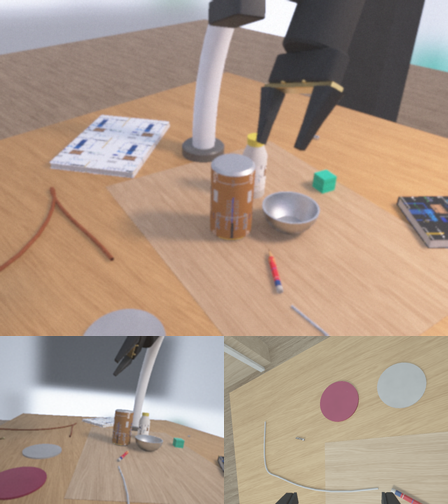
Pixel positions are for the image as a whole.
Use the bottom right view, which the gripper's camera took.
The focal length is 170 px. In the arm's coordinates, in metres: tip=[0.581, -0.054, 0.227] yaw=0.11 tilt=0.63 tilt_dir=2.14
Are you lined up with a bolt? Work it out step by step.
Bolt: at (300, 439)
Going straight down, the gripper lands at: (388, 472)
Error right in the picture ≈ -0.205 m
Error up in the picture ≈ 0.075 m
Picture right, in the arm's axes = (cos(yaw), sin(yaw)) = (cos(0.11), sin(0.11)) = (0.994, 0.110)
Picture up, in the arm's axes = (-sin(yaw), cos(yaw)) = (-0.110, 0.994)
Move = error right × picture right + error up × picture up = -0.205 × (0.994, 0.110) + 0.075 × (-0.110, 0.994) = (-0.212, 0.052) m
Target = tip + move = (0.581, -0.054) + (-0.212, 0.052) = (0.369, -0.002) m
Length of the move = √((-0.212)² + 0.052²) = 0.218 m
Lined up (within 0.02 m)? 0.218 ≥ 0.02, so no
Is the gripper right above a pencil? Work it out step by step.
Pencil: at (412, 501)
Going straight down, the gripper lands at: (388, 472)
Error right in the picture ≈ 0.041 m
Error up in the picture ≈ -0.049 m
Picture right, in the arm's axes = (cos(yaw), sin(yaw)) = (cos(0.11), sin(0.11)) = (0.994, 0.110)
Picture up, in the arm's axes = (-sin(yaw), cos(yaw)) = (-0.110, 0.994)
Move = error right × picture right + error up × picture up = 0.041 × (0.994, 0.110) + (-0.049) × (-0.110, 0.994) = (0.046, -0.044) m
Target = tip + move = (0.581, -0.054) + (0.046, -0.044) = (0.627, -0.098) m
Length of the move = √(0.046² + (-0.044)²) = 0.064 m
Lined up (within 0.02 m)? 0.064 ≥ 0.02, so no
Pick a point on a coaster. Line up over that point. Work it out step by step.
Coaster: at (401, 385)
Going straight down, the gripper lands at: (388, 472)
Error right in the picture ≈ 0.034 m
Error up in the picture ≈ 0.174 m
Picture right, in the arm's axes = (cos(yaw), sin(yaw)) = (cos(0.11), sin(0.11)) = (0.994, 0.110)
Picture up, in the arm's axes = (-sin(yaw), cos(yaw)) = (-0.110, 0.994)
Move = error right × picture right + error up × picture up = 0.034 × (0.994, 0.110) + 0.174 × (-0.110, 0.994) = (0.015, 0.177) m
Target = tip + move = (0.581, -0.054) + (0.015, 0.177) = (0.596, 0.123) m
Length of the move = √(0.015² + 0.177²) = 0.178 m
Lined up to begin with (within 0.02 m)? 0.178 ≥ 0.02, so no
